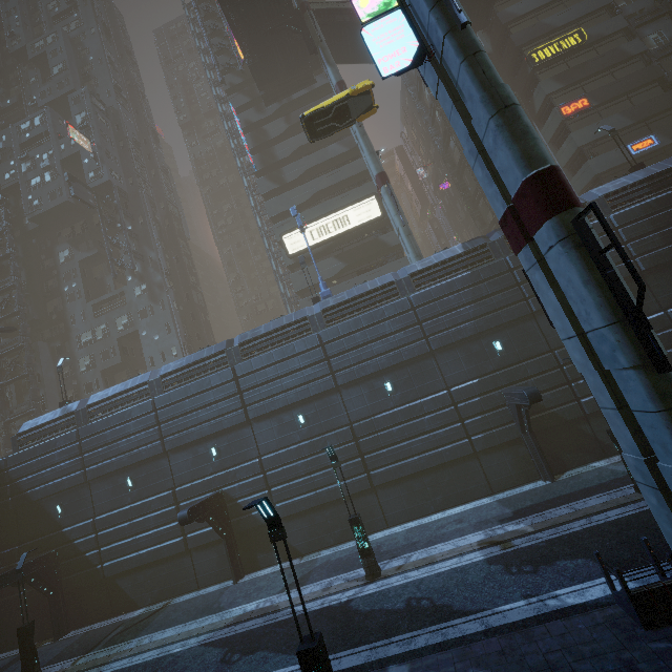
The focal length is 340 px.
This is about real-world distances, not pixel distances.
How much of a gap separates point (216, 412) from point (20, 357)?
36292 millimetres

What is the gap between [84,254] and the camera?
4319 cm

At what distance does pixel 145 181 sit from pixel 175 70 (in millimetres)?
51106

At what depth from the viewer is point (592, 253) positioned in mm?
6836

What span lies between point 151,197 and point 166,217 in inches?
147

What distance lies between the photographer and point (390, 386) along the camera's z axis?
19.8 metres

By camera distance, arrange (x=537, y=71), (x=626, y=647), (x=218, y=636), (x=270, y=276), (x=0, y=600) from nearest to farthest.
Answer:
(x=626, y=647) → (x=218, y=636) → (x=0, y=600) → (x=537, y=71) → (x=270, y=276)

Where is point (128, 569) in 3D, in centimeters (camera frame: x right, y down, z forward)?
(-1283, 1445, 2078)

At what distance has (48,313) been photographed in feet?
141

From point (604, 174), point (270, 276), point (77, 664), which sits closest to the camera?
point (77, 664)

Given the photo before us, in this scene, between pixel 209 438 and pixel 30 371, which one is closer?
pixel 209 438

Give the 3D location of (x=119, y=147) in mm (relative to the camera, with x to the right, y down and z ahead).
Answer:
(-29059, -25260, 45031)

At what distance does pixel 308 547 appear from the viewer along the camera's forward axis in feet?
63.4

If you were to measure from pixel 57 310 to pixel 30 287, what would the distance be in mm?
4154

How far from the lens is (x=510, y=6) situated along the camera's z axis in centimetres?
3291

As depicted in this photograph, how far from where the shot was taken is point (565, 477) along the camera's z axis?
16.9 metres

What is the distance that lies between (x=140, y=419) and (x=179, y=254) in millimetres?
31996

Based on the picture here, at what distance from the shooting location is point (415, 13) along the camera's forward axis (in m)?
9.52

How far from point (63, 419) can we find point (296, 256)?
77.3 ft

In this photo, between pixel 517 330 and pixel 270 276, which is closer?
pixel 517 330

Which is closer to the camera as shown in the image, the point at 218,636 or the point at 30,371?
the point at 218,636

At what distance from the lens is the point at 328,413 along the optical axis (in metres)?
20.3

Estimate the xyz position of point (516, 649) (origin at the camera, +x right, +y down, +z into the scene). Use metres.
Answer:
(4.44, 7.72, 8.28)
